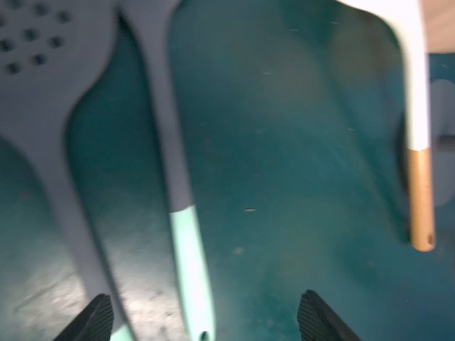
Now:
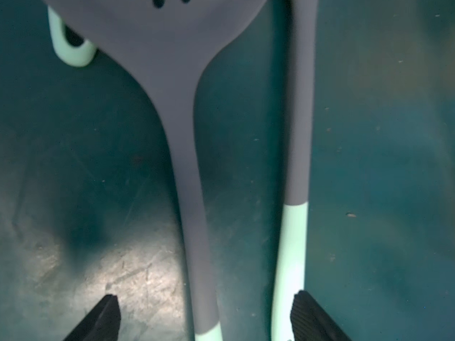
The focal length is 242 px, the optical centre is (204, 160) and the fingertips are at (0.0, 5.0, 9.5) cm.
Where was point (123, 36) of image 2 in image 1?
out of view
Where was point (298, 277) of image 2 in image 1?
[198, 274]
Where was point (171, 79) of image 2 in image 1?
[33, 127]
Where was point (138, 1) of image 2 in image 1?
out of view
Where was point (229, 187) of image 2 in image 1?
[119, 206]
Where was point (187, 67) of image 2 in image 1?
[48, 114]
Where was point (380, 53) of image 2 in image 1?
[247, 68]
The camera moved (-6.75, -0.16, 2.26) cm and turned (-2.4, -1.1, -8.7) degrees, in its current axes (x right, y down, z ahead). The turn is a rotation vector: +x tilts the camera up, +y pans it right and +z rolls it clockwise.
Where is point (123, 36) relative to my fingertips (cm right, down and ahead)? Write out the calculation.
In image 1: out of view, so can't triangulate
Depth by eye ≈ 9.2 cm
Right of the camera ≈ -3.1 cm
Down from the camera ≈ -4.4 cm
From the fingertips = (right, down, depth) − fingertips = (-3.1, -4.4, 9.2) − (0.0, 5.0, 9.5) = (-3.1, -9.4, -0.3) cm
Between the fingers? no
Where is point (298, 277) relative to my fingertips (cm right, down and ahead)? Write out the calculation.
In image 1: (198, 274)
Lens distortion: small
Without the rotation = (198, 274) rotated by (2.4, 1.1, 8.7) degrees = (187, 260)
Disparity in x = 187 − 298 = -111 px
Pixels from centre = 187 − 204 = -17 px
Depth = (focal length × move right − pixels from centre × move ahead) ÷ disparity = (242 × (-6.75) − (-17) × 2.26) ÷ (-111) = (-1633.5 − (-38.42)) ÷ (-111) = -1595.08 ÷ (-111) = 14.4 cm
Right of the camera ≈ 5.5 cm
Down from the camera ≈ 6.4 cm
From the fingertips = (right, down, depth) − fingertips = (5.5, 6.4, 14.4) − (0.0, 5.0, 9.5) = (5.5, 1.4, 4.9) cm
Between the fingers? no
